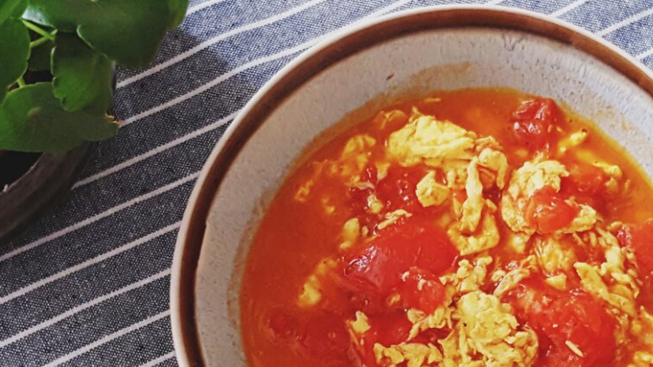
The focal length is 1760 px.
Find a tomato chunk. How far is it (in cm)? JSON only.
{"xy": [399, 256], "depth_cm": 63.7}
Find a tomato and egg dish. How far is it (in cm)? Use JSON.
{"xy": [467, 310], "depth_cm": 63.3}
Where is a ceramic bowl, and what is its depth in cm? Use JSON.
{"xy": [458, 66], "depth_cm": 65.0}
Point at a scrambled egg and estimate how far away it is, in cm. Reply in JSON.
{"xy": [466, 358], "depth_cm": 62.9}
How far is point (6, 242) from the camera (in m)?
0.642
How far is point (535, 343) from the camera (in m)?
0.633
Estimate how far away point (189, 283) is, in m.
0.610
